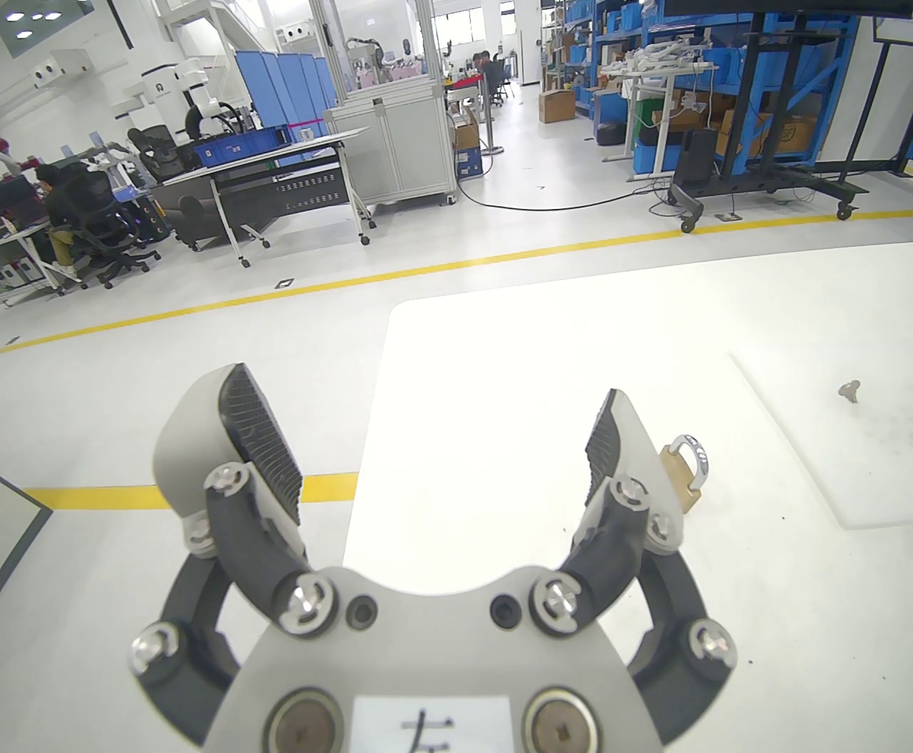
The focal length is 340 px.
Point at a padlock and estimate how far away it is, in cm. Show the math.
Location: (686, 482)
Opposite edges: (675, 439), (700, 495)
Apparent span = √((700 − 675)² + (495 − 439)²) = 61 px
True span ≈ 4.4 cm
Distance = focal length × true span ÷ apparent span = 340 × 4.4 ÷ 61 = 24.5 cm
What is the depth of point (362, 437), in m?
1.320
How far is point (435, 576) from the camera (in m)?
0.259
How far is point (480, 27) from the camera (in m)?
5.617
